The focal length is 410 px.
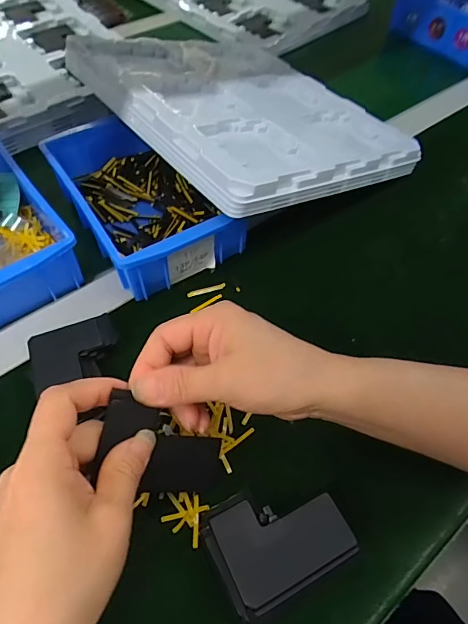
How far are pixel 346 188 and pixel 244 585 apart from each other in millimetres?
356

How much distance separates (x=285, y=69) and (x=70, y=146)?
13.08 inches

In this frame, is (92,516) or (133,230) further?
(133,230)

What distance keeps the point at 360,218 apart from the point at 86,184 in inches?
11.69

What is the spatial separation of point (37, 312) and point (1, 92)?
346 mm

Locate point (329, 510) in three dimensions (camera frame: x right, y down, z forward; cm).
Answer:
(6.0, 12.5, 26.0)

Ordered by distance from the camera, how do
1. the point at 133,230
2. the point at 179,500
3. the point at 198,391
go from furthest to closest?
the point at 133,230 → the point at 179,500 → the point at 198,391

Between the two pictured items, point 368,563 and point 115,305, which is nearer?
point 368,563

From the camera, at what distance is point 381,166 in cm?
44.6

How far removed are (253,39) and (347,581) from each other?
748 mm

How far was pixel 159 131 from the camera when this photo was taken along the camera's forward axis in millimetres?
378

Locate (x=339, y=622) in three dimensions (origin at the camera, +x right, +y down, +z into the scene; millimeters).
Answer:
(63, 187, 249)

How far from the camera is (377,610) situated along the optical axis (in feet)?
0.83

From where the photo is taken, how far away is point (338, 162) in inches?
15.74

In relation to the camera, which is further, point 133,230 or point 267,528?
point 133,230

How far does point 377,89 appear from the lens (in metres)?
0.84

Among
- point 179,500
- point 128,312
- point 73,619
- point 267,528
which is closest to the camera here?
point 73,619

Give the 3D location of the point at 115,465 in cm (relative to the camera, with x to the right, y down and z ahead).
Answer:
(-6.2, 8.1, 21.7)

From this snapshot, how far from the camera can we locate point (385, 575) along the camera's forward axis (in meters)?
0.26

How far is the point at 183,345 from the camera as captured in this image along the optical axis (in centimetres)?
24.9

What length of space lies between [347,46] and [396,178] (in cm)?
45.8

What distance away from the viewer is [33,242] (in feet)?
1.33

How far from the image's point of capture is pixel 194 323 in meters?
0.24
